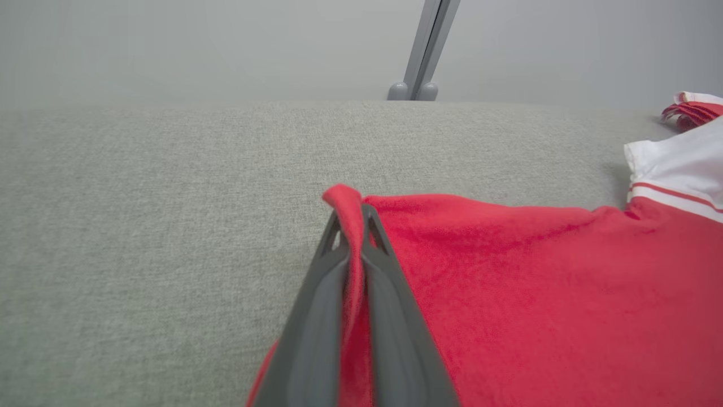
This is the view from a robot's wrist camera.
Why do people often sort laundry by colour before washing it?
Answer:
Sorting helps stop dye from dark or bright clothes running onto lighter ones.
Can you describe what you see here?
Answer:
My grey gripper is pinching a fold of a red cloth item with white and red trim, which lies on a grey fabric-covered surface.
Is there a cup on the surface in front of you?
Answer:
No, there is no cup in view.
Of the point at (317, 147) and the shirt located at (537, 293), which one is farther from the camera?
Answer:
the point at (317, 147)
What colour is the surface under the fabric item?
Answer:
Grey
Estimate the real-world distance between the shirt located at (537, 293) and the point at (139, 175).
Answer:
9.8 in
